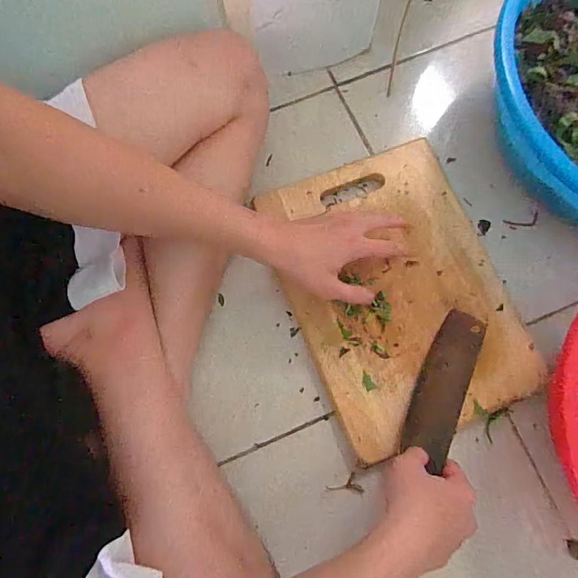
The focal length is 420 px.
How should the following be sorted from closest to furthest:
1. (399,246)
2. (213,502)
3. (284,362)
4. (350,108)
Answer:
1. (213,502)
2. (399,246)
3. (284,362)
4. (350,108)

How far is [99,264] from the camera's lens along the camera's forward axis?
1.297ft

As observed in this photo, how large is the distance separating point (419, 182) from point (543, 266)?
0.636 feet

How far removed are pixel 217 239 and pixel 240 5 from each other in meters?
0.298

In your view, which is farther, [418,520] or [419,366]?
[419,366]

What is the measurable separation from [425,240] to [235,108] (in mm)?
271

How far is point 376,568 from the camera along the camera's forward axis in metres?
0.301

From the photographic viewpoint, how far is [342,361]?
483 mm

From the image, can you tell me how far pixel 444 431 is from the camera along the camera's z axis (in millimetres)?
450

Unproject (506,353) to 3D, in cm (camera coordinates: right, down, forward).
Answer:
(25.4, 7.5, 48.7)

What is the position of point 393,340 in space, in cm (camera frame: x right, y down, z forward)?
(12.3, 6.0, 48.9)

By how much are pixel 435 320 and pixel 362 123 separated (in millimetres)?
289

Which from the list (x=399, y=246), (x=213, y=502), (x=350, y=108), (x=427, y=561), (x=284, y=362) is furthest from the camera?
(x=350, y=108)

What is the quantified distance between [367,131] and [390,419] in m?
0.377

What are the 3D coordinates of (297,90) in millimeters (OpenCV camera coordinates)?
(12, -279, 589)

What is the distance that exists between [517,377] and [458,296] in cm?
11.1

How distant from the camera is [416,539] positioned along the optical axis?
1.053 feet

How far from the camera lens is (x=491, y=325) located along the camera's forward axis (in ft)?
1.623

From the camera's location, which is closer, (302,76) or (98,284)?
(98,284)

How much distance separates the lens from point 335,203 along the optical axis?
21.32 inches

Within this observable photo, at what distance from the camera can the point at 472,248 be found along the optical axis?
0.516m

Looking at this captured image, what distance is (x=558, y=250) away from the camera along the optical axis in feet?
1.708

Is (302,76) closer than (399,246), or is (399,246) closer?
(399,246)
